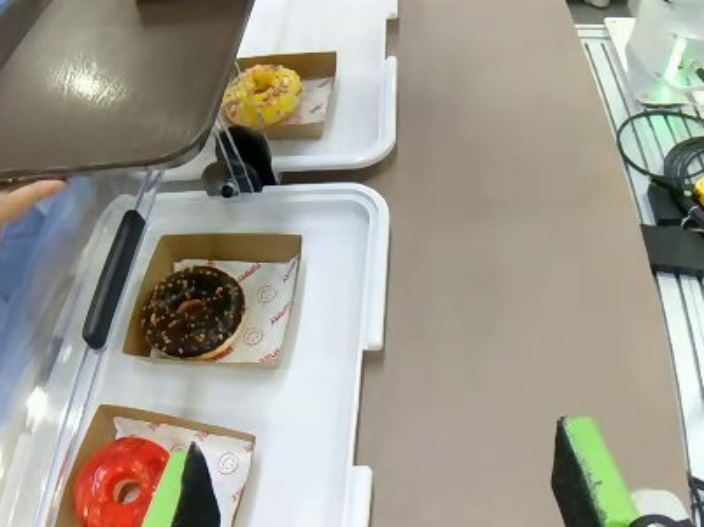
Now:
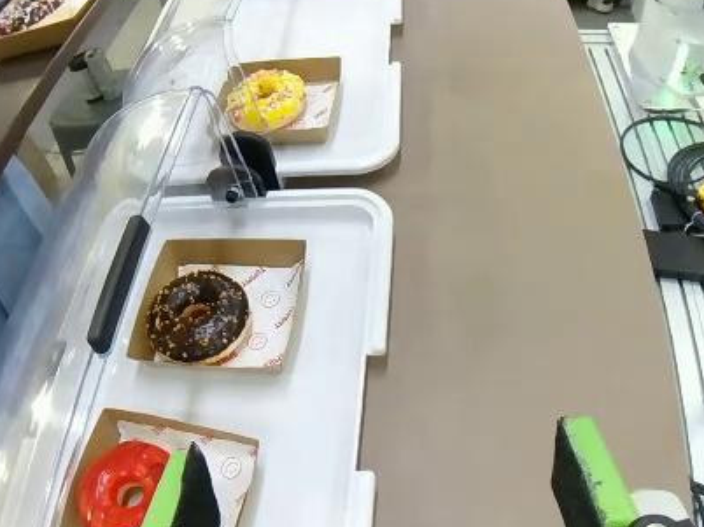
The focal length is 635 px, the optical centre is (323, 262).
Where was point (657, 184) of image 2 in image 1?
[654, 179]
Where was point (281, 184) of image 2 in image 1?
[276, 179]
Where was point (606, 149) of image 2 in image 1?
[603, 145]
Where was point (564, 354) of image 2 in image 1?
[561, 349]
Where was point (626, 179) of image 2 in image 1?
[622, 174]
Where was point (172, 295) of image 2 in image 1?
[168, 290]
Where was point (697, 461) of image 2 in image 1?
[695, 456]
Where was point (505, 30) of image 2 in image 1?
[501, 25]
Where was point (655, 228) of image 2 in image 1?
[652, 223]
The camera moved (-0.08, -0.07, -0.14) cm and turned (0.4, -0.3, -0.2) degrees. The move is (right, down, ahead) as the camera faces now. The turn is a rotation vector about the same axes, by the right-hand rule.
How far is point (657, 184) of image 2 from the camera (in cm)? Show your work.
In image 1: (654, 179)
Lens distortion: too large to triangulate
Depth ≈ 75.7 cm
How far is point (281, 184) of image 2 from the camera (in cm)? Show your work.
In image 1: (276, 179)
Lens distortion: small
Corrected for the turn = (276, 179) rotated by (-0.4, 0.3, 0.2) degrees = (280, 183)
Disparity in x = 280 - 281 = -1 px, too small to triangulate
Depth ≈ 65.5 cm
